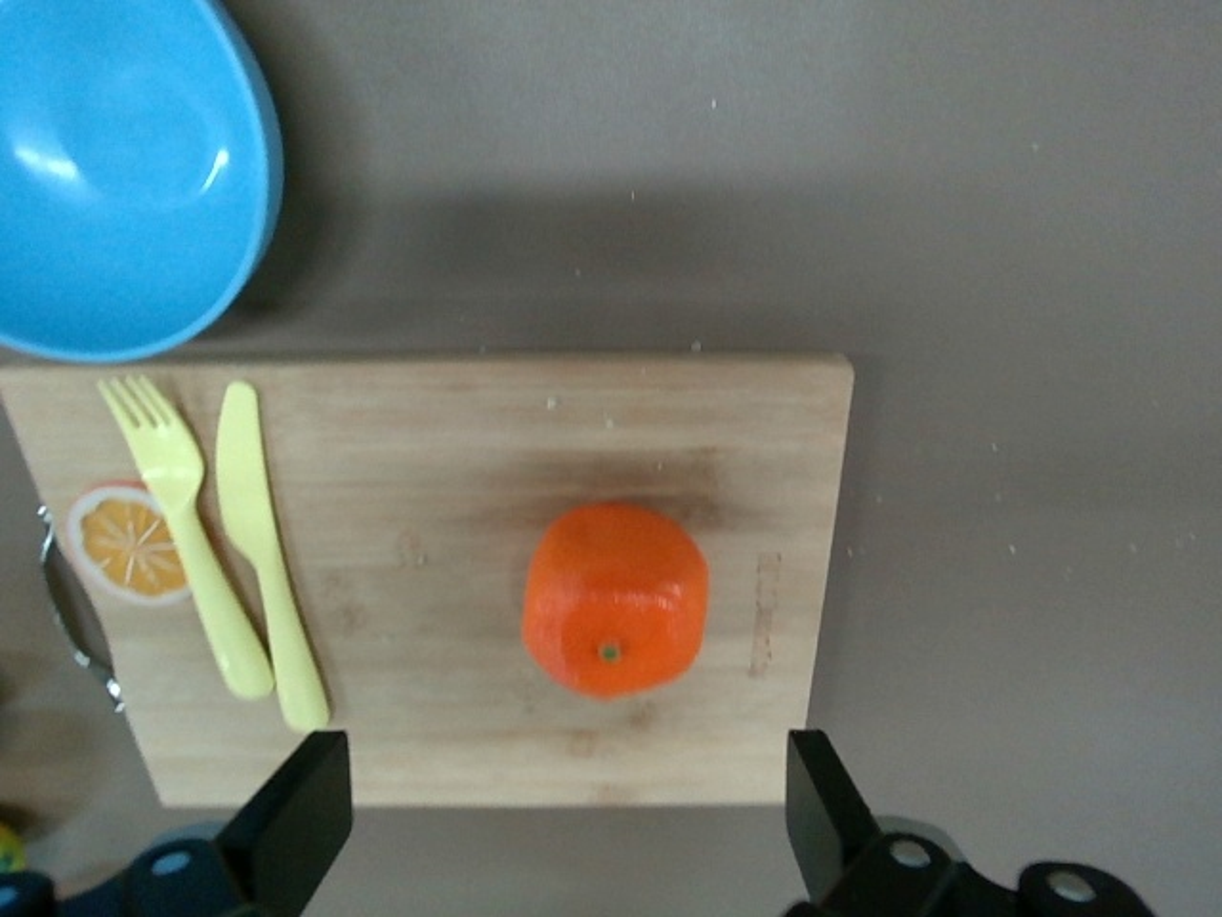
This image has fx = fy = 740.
breadth of the orange:
6.9 cm
distance camera to the board:
30.4 cm
3D dist the yellow fork at (182, 514) to the orange at (617, 600):
18.2 cm
camera range to the orange:
26.1 cm
